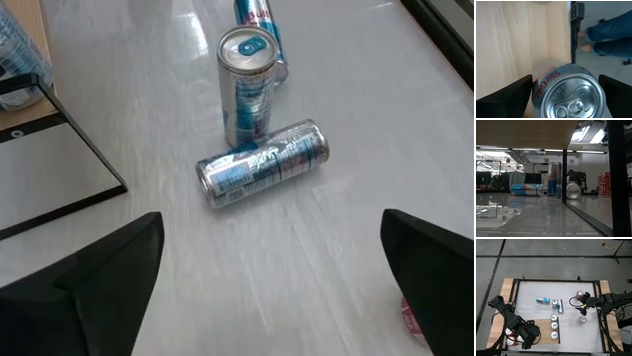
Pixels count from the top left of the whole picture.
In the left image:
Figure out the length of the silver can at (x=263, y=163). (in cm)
Roughly 13.5 centimetres.
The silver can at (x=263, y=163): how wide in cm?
Roughly 4.7 centimetres.
